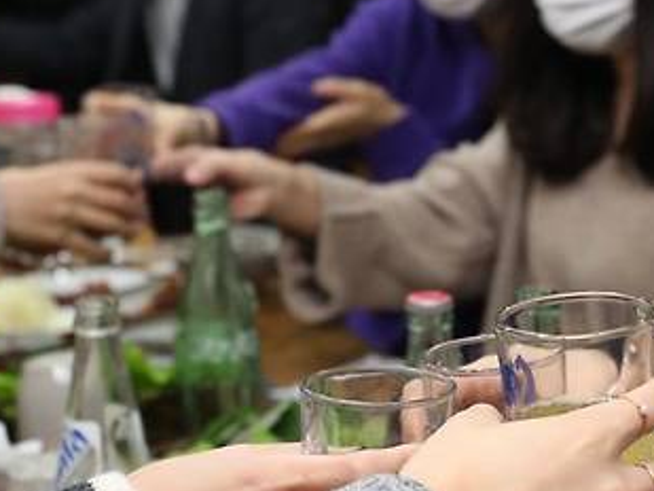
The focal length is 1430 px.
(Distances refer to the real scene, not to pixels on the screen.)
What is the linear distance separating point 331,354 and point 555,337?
1159mm

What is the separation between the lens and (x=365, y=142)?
2.37 m

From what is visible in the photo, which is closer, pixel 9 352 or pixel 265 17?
pixel 9 352

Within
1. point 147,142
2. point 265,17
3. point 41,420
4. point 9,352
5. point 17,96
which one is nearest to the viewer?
point 41,420

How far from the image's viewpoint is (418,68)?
7.85 feet

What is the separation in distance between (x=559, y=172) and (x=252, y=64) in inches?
46.8

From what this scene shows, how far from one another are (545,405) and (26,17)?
150 inches

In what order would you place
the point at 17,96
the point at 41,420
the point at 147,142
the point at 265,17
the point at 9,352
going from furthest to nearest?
1. the point at 265,17
2. the point at 17,96
3. the point at 147,142
4. the point at 9,352
5. the point at 41,420

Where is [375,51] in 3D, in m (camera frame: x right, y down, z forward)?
(0.08, -0.33, 2.39)

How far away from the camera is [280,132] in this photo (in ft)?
7.79

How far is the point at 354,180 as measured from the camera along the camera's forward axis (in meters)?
2.02

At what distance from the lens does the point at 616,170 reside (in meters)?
1.78

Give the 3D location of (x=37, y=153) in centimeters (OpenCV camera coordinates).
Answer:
(-46, -15, 227)

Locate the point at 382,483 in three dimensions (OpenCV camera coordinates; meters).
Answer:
(0.02, 0.11, 0.64)

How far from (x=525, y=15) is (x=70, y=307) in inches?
28.3

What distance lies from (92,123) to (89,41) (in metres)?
1.76

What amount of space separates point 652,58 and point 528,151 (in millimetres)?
237

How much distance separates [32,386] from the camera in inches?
55.8

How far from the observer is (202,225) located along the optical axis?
155 centimetres

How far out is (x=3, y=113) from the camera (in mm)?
2357

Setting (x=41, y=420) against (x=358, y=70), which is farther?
(x=358, y=70)

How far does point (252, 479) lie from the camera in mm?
780

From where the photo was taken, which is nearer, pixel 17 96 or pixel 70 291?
pixel 70 291
